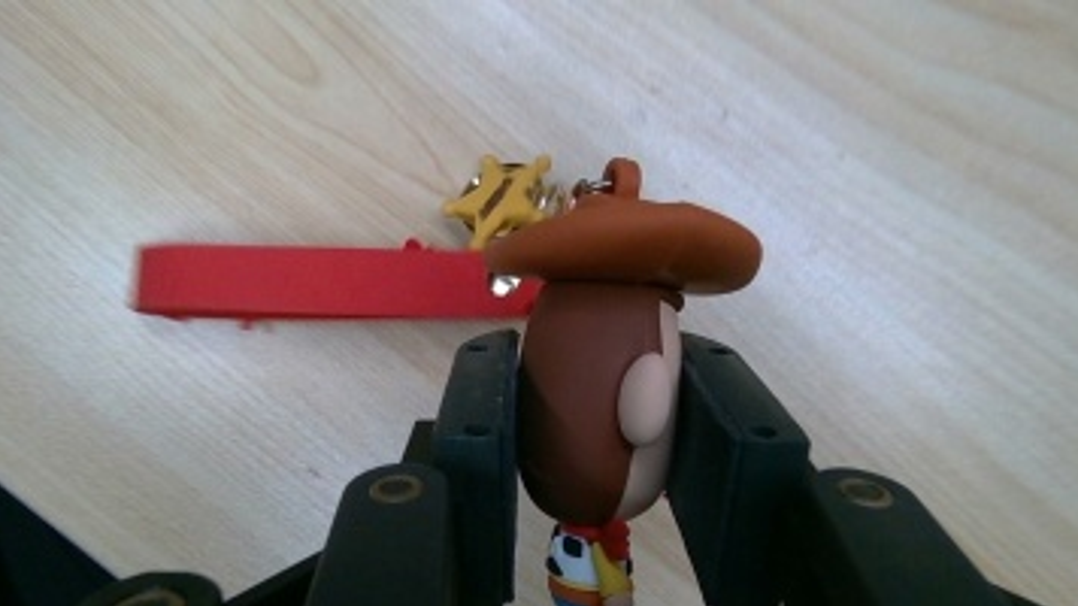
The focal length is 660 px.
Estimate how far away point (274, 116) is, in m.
0.172
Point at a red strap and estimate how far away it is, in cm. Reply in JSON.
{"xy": [201, 280], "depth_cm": 15.9}
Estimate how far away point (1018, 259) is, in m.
0.176
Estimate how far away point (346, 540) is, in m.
0.066
